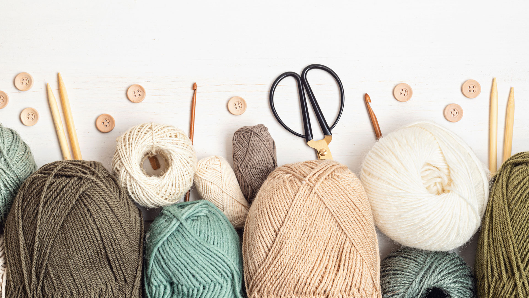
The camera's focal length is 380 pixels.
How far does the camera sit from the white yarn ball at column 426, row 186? ~29.0 cm
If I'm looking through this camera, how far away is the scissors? ~33.2 cm
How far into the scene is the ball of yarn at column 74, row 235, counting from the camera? ~24.9 cm
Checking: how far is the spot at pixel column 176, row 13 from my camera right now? ~33.2 cm
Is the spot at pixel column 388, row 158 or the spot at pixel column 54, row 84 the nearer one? the spot at pixel column 388, row 158
